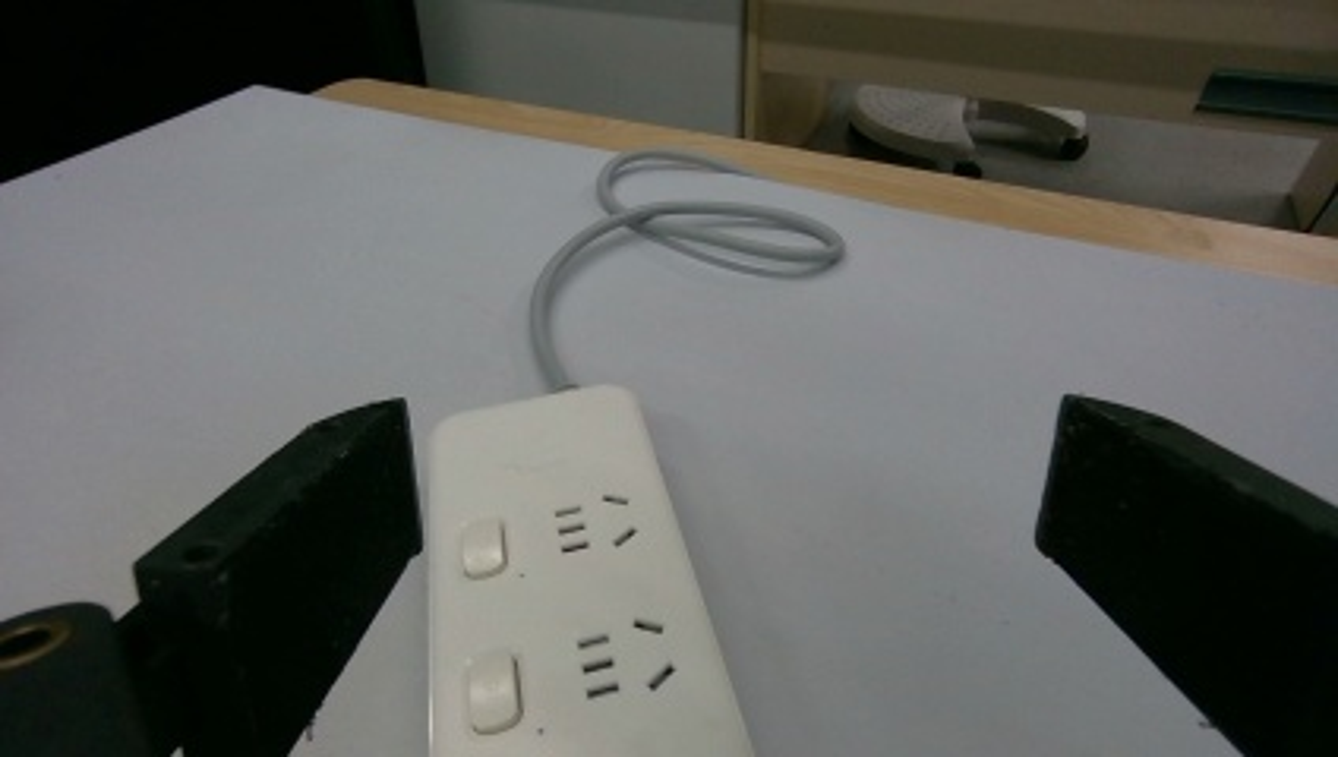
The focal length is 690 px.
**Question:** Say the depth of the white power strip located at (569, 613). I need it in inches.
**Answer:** 7 in.

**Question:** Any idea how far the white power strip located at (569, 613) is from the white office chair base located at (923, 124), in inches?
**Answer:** 69 in.

